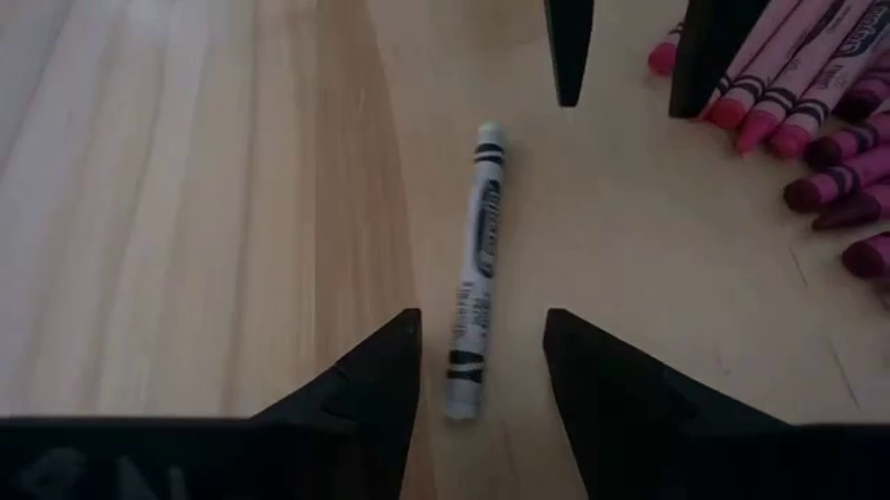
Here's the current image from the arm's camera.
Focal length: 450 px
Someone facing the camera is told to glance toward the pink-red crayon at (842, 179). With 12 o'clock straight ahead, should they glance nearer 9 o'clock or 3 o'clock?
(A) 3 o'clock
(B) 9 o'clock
B
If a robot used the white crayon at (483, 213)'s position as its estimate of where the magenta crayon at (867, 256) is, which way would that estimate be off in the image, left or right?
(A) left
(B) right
A
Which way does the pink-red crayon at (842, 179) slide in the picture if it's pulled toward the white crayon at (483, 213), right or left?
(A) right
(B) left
B
